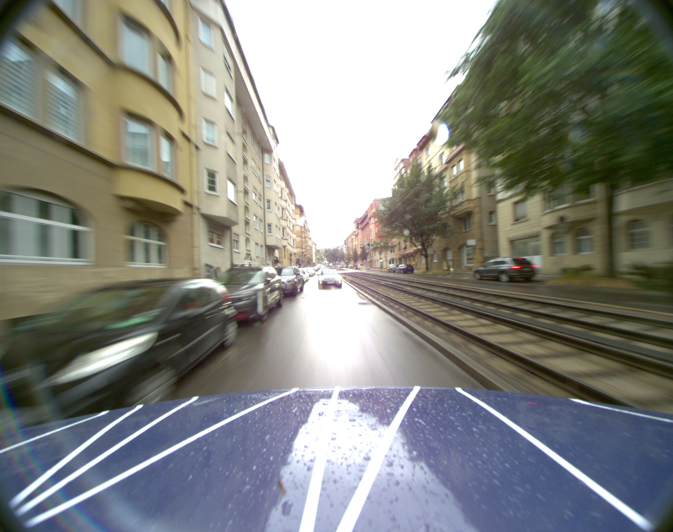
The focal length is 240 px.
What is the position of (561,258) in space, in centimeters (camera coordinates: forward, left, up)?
(1656, -1568, 74)

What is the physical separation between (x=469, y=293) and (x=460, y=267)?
63.4 ft

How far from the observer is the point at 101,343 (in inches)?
100

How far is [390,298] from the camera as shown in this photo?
11.8 m

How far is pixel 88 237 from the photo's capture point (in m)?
6.52

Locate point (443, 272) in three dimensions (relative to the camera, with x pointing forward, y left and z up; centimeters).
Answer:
(2730, -1215, -47)

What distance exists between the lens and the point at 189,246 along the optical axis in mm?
11377

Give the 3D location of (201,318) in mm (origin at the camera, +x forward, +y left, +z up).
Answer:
(4481, 2588, -938)

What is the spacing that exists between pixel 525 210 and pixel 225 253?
23.6 metres

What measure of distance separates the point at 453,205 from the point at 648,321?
72.2 feet

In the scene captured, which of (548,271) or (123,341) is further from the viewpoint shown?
(548,271)

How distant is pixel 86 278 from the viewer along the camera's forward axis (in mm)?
6382

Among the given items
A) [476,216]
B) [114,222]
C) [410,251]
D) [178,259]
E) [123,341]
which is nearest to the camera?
[123,341]

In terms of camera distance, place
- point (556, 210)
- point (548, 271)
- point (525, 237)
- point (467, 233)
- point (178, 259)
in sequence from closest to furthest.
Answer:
1. point (178, 259)
2. point (556, 210)
3. point (548, 271)
4. point (525, 237)
5. point (467, 233)

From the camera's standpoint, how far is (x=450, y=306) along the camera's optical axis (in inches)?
319

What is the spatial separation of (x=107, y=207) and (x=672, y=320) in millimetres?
15119

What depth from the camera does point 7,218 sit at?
5.20 meters

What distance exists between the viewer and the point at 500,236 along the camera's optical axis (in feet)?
72.1

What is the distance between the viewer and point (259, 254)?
23558 millimetres

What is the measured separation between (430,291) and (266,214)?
19933 millimetres

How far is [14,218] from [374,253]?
75.1 m

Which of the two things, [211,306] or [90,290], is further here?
[90,290]

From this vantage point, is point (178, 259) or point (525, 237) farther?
point (525, 237)
